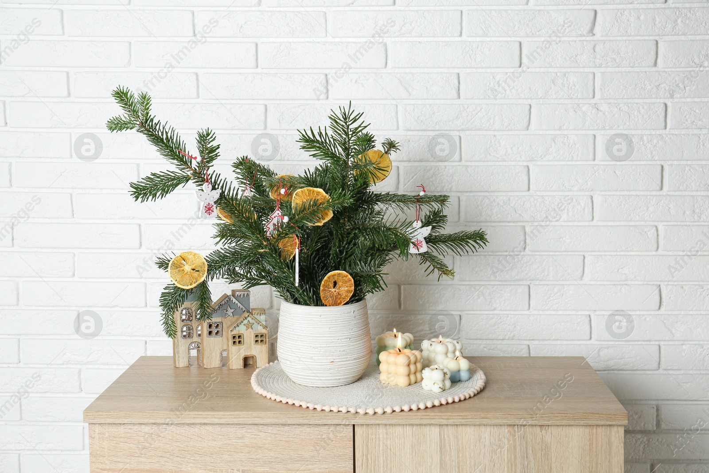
Question: Depth reading at the dried orange slice at pixel (313, 196), in feet? No need to be exact. Just the number.
Answer: 4

Question: The white painted brick at pixel (598, 116) or the cream bubble candle at pixel (400, 366): which one is farther away from the camera?
Answer: white painted brick

Question: Which of pixel (616, 293) and the woven round placemat at pixel (360, 392) is at the greater distance from the camera?
Answer: pixel (616, 293)

Question: In this picture, how far from the camera is the white ceramic pot at pixel (324, 343), in feet? No need to be exact. Just the number.
Answer: 4

Question: Depth estimate for the hanging angel ornament at pixel (418, 229), please. I need it in feet. No need to be exact. Just the number.
Answer: 4

Question: distance camera pixel (547, 80)
I need it in feet. No need to be exact. Just the number.
Answer: 5

